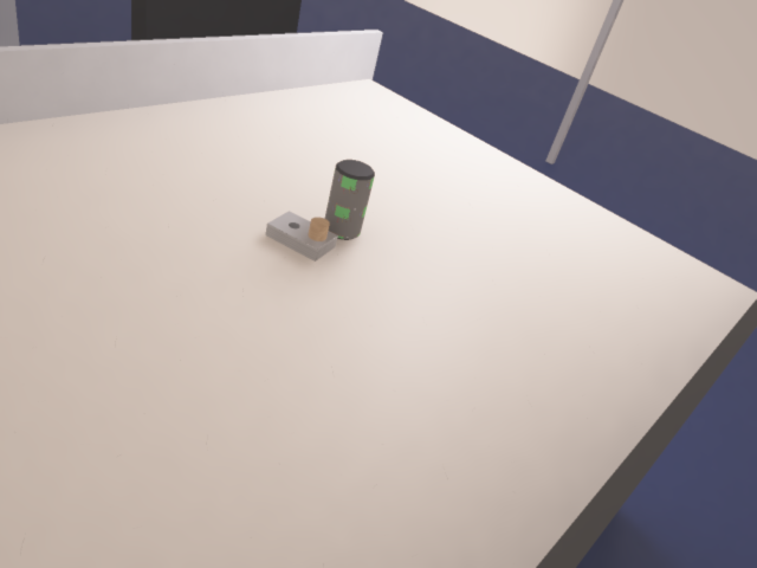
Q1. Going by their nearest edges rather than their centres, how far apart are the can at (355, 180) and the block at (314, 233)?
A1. around 20 millimeters

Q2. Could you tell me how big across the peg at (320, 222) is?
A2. around 30 millimeters

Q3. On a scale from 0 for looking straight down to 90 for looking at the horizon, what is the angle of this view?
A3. around 55 deg

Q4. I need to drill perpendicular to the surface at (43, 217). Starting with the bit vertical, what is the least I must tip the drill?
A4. around 0 deg

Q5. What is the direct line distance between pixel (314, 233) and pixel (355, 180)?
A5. around 107 millimeters

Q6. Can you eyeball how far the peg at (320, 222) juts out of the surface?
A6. around 27 millimeters

